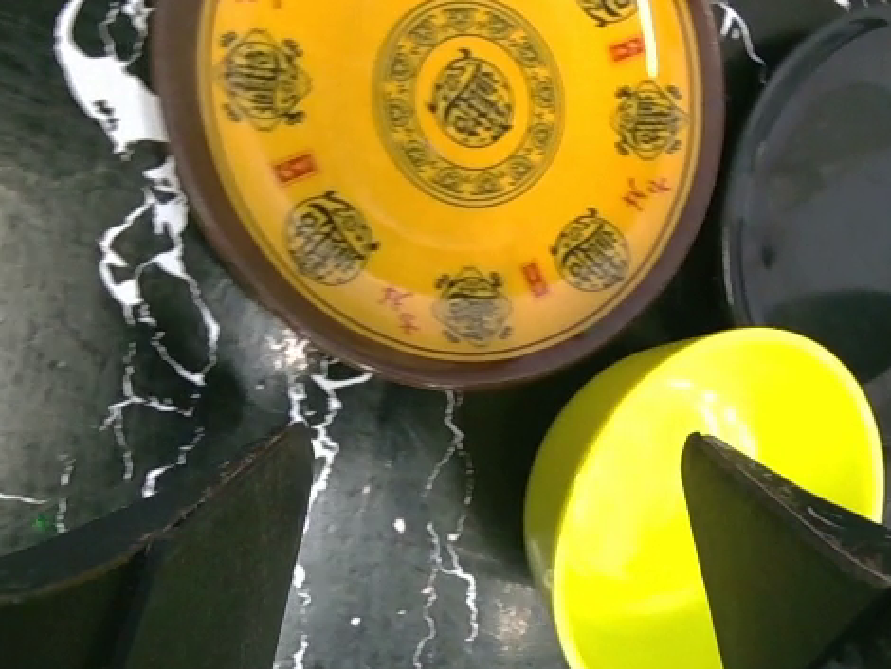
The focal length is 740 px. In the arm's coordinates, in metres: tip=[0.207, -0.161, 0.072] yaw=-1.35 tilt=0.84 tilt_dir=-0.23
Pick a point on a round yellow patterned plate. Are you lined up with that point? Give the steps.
Round yellow patterned plate: pixel (442, 105)
Going straight down, the gripper lands at: (403, 400)
Gap right in the picture ≈ 0.010 m
Gap up in the picture ≈ 0.080 m
Picture right, in the arm's axes = (cos(yaw), sin(yaw)) = (cos(-1.35), sin(-1.35)) = (0.219, -0.976)
Picture up, in the arm's axes = (-sin(yaw), cos(yaw)) = (0.976, 0.219)
Move = gap right * picture right + gap up * picture up = 0.010 * (0.219, -0.976) + 0.080 * (0.976, 0.219) = (0.080, 0.008) m
Target = tip + move = (0.207, -0.161) + (0.080, 0.008) = (0.287, -0.153) m
Length of the move = sqrt(0.080^2 + 0.008^2) = 0.080 m
Lined up (within 0.02 m)? 0.080 >= 0.02, so no
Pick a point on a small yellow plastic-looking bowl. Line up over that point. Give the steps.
Small yellow plastic-looking bowl: pixel (607, 522)
Going straight down, the gripper lands at: (403, 400)
Gap right in the picture ≈ 0.066 m
Gap up in the picture ≈ -0.044 m
Picture right, in the arm's axes = (cos(yaw), sin(yaw)) = (cos(-1.35), sin(-1.35)) = (0.219, -0.976)
Picture up, in the arm's axes = (-sin(yaw), cos(yaw)) = (0.976, 0.219)
Move = gap right * picture right + gap up * picture up = 0.066 * (0.219, -0.976) + (-0.044) * (0.976, 0.219) = (-0.028, -0.074) m
Target = tip + move = (0.207, -0.161) + (-0.028, -0.074) = (0.179, -0.235) m
Length of the move = sqrt((-0.028)^2 + (-0.074)^2) = 0.079 m
Lined up before the move (within 0.02 m)? 0.079 >= 0.02, so no
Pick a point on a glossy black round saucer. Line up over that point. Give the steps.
Glossy black round saucer: pixel (872, 205)
Going straight down, the gripper lands at: (403, 400)
Gap right in the picture ≈ 0.180 m
Gap up in the picture ≈ 0.061 m
Picture right, in the arm's axes = (cos(yaw), sin(yaw)) = (cos(-1.35), sin(-1.35)) = (0.219, -0.976)
Picture up, in the arm's axes = (-sin(yaw), cos(yaw)) = (0.976, 0.219)
Move = gap right * picture right + gap up * picture up = 0.180 * (0.219, -0.976) + 0.061 * (0.976, 0.219) = (0.099, -0.162) m
Target = tip + move = (0.207, -0.161) + (0.099, -0.162) = (0.306, -0.323) m
Length of the move = sqrt(0.099^2 + (-0.162)^2) = 0.190 m
Lined up before the move (within 0.02 m)? 0.190 >= 0.02, so no
